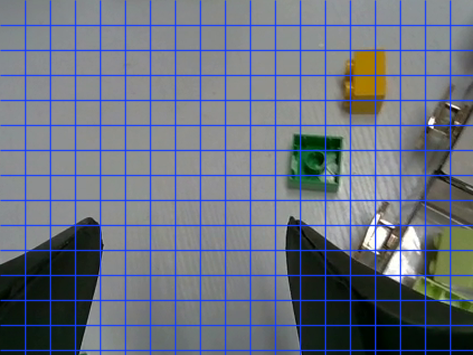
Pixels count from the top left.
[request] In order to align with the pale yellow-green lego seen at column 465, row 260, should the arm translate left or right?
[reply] right
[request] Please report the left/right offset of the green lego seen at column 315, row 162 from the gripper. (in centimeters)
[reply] right: 7.4 centimeters
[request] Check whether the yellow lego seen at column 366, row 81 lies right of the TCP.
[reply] yes
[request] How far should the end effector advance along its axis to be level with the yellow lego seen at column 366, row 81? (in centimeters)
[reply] 14.0 centimeters
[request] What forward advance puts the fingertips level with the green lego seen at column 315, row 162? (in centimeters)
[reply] 10.9 centimeters
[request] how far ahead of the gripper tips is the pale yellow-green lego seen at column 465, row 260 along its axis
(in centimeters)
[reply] 3.3 centimeters
